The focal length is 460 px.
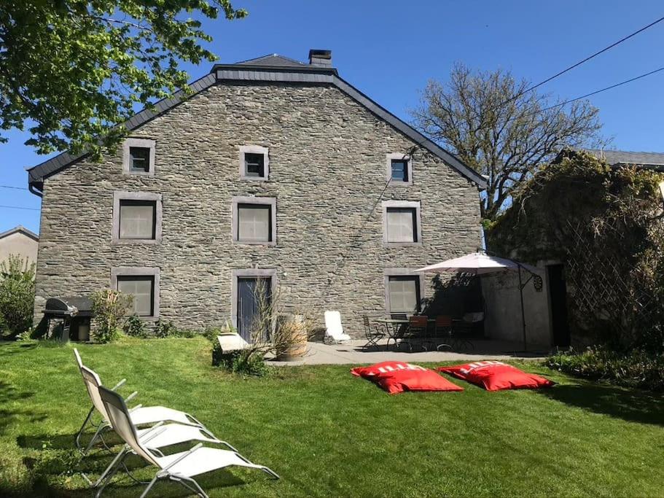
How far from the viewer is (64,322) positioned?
10.8 metres

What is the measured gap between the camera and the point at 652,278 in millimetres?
8469

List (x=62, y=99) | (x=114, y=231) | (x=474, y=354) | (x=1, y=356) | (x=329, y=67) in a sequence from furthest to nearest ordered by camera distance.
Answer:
(x=329, y=67) → (x=114, y=231) → (x=474, y=354) → (x=1, y=356) → (x=62, y=99)

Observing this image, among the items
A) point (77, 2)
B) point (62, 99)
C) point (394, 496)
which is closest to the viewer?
point (394, 496)

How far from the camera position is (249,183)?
14.5 meters

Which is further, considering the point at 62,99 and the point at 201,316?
the point at 201,316

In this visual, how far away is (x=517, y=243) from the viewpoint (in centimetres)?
1237

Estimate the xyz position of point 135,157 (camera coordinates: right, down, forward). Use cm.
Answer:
(-588, -276, 1390)

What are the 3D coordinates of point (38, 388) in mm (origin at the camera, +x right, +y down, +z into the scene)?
(-4061, 1925, 6402)

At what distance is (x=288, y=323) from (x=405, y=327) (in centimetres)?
579

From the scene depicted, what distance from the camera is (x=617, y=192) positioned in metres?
9.44

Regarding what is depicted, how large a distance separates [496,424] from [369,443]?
5.33 feet

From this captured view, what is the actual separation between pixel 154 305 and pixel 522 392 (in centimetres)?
1020

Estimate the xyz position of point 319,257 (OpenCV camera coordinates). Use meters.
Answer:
(-0.39, 0.25, 14.62)

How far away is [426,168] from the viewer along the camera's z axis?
51.8ft

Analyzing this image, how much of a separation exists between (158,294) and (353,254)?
5.98 m

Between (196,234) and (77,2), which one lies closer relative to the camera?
(77,2)

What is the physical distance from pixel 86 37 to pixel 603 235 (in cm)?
965

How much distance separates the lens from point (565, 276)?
34.4 ft

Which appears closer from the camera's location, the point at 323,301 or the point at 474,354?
the point at 474,354

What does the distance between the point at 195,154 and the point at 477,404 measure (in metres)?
11.3

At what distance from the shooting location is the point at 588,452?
4.43 m

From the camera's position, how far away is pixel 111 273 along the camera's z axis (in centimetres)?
1312
